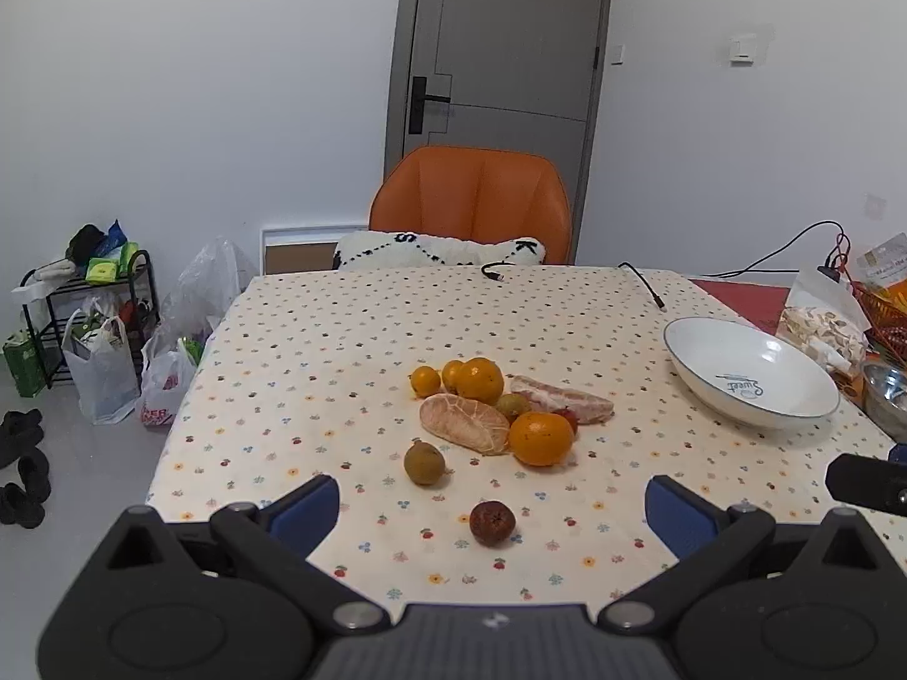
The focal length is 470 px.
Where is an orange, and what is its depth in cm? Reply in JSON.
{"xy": [539, 438], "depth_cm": 31.1}
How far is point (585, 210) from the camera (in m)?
2.002
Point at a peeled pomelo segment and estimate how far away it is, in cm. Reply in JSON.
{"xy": [470, 424], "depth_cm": 34.1}
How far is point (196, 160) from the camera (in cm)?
139.7
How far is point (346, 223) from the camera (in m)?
1.751
